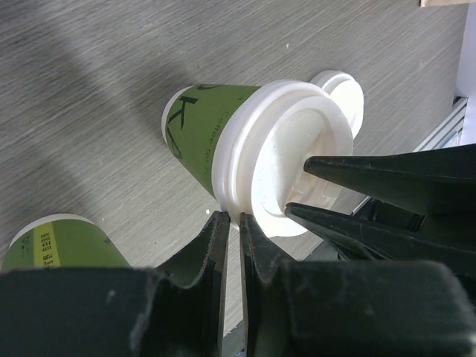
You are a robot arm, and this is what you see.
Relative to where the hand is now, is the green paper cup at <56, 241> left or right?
left

